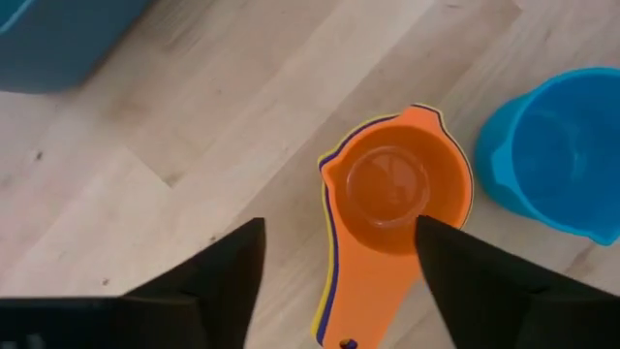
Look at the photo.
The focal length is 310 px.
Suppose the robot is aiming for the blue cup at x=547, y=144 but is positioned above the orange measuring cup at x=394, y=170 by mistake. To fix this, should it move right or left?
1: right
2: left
1
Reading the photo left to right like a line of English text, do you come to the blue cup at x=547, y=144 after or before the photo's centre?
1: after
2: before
1
